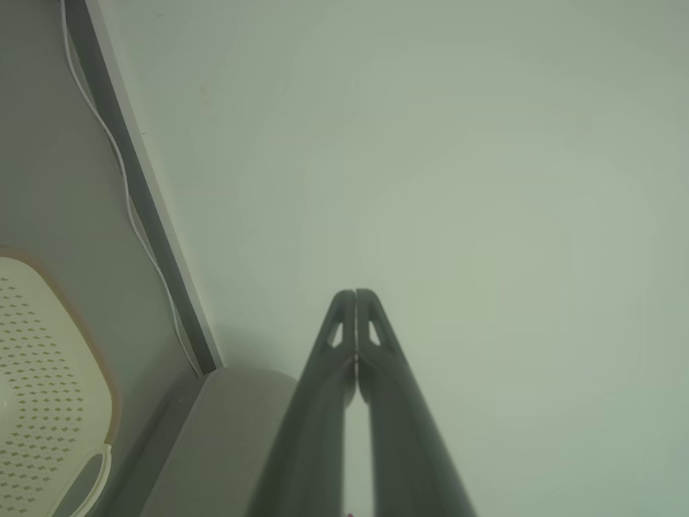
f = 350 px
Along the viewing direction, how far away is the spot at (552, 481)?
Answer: 42.2 inches
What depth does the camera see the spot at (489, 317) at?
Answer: 32.5 inches
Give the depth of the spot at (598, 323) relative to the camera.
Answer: 31.2 inches
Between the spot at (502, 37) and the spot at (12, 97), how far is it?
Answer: 30.1 inches
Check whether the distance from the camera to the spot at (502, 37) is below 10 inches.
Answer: No
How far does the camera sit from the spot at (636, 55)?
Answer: 21.8 inches
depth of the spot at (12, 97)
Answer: 20.7 inches
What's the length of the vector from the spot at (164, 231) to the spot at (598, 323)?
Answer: 40.7 inches
